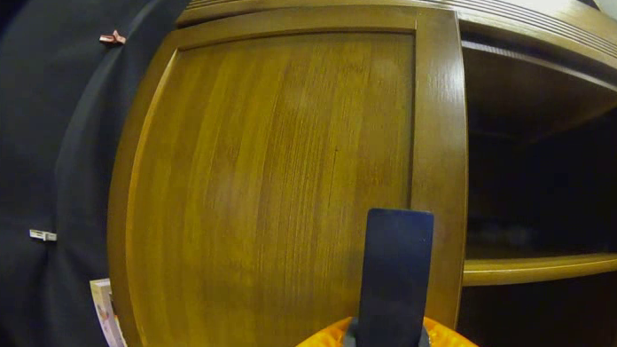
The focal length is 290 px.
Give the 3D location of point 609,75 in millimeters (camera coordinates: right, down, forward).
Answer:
(306, -130, 153)

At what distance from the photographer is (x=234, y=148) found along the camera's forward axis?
18.5cm

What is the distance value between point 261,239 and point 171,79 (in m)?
0.175

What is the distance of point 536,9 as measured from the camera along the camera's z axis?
178mm

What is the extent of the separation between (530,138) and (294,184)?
478 millimetres

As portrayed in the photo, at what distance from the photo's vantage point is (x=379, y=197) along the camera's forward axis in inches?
6.20

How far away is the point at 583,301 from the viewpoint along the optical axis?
0.210 meters

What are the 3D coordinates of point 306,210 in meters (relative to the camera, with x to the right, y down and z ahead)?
(-0.002, 0.024, 0.164)

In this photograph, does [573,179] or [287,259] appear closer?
[287,259]

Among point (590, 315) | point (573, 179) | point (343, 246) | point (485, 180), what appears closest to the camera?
point (343, 246)

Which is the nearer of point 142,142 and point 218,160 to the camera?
point 218,160

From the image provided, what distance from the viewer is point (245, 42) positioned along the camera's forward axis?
0.206 meters

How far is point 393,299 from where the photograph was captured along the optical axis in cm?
10.6

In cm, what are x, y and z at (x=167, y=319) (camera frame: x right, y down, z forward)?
(-12.0, 12.4, 17.7)

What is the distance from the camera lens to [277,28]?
0.641 ft

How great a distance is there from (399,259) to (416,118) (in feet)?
0.322

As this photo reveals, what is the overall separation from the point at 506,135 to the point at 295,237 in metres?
0.489

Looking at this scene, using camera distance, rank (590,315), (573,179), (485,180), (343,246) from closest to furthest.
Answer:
(343,246) < (590,315) < (573,179) < (485,180)

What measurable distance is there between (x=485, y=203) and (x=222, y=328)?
523 millimetres

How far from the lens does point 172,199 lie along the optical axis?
19.1 centimetres

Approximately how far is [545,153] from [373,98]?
1.408 ft

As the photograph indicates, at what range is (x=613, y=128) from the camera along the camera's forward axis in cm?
20.2

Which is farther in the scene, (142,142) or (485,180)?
(485,180)
